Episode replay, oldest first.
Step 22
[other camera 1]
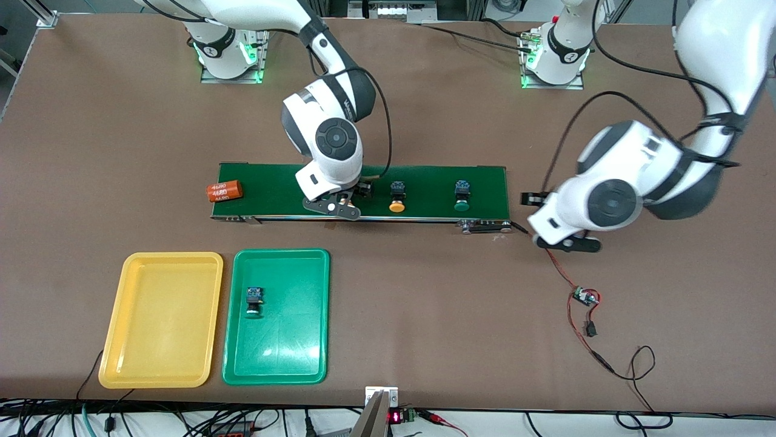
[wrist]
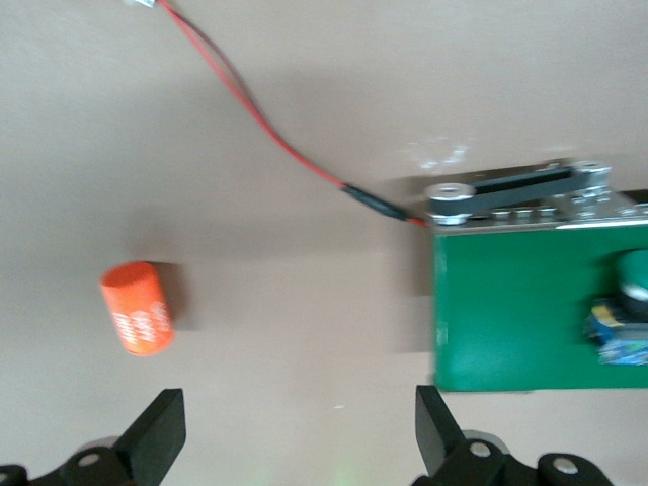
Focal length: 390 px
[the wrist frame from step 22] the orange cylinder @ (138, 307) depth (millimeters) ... 357
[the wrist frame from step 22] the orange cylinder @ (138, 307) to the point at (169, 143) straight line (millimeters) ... 151
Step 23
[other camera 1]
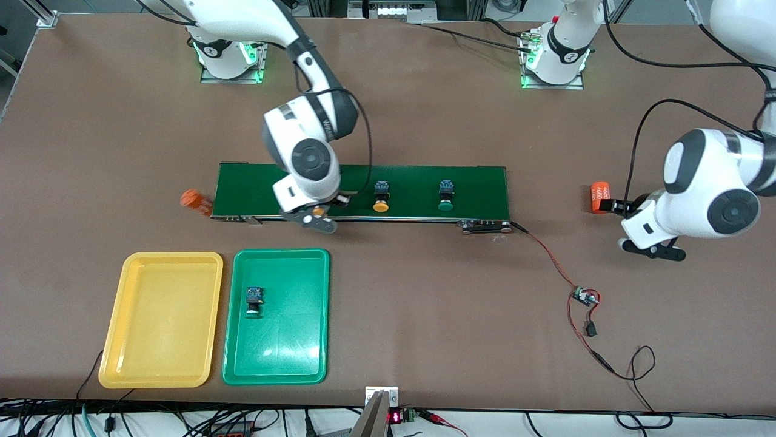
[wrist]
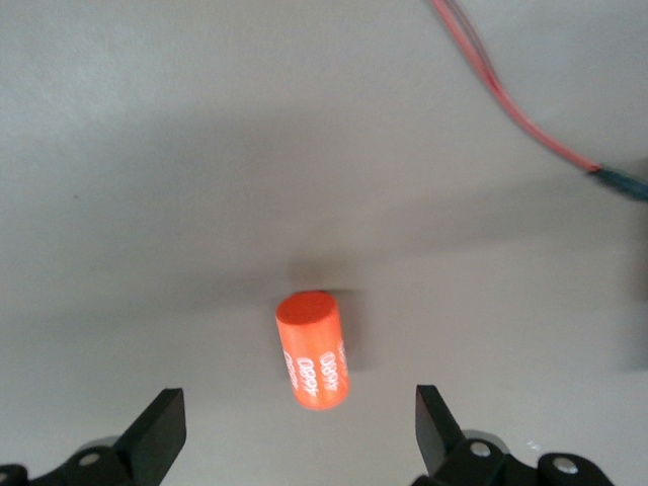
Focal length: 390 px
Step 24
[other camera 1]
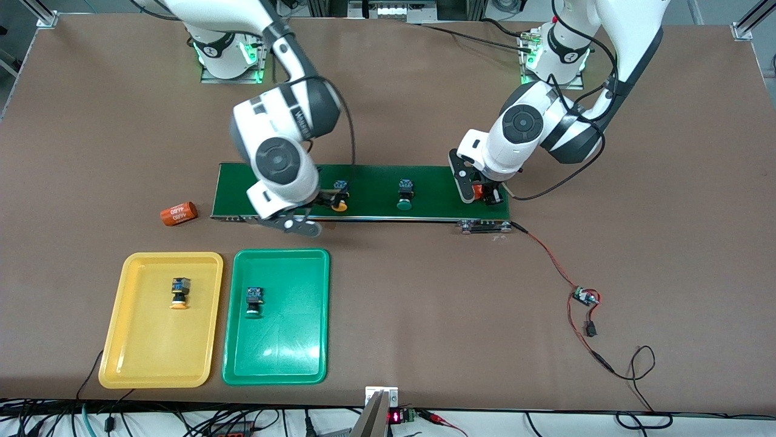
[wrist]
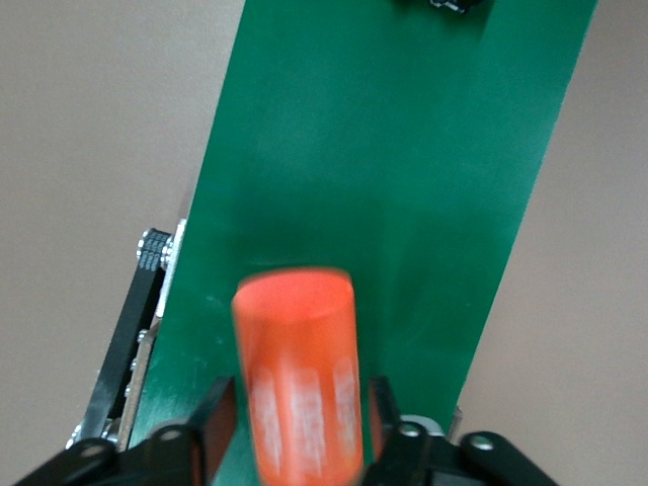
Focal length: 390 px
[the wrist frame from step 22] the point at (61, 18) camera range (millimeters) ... 281
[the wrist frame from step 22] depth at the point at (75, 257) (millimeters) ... 385
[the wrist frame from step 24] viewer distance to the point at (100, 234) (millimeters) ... 240
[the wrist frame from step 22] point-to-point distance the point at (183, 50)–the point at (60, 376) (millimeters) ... 419
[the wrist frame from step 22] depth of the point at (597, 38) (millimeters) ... 256
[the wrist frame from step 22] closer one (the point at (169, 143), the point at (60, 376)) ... point at (169, 143)
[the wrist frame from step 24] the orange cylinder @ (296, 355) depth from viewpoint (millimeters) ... 128
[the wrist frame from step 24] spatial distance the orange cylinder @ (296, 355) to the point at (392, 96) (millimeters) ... 116
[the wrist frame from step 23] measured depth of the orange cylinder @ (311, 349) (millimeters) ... 280
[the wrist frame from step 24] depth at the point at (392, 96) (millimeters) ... 170
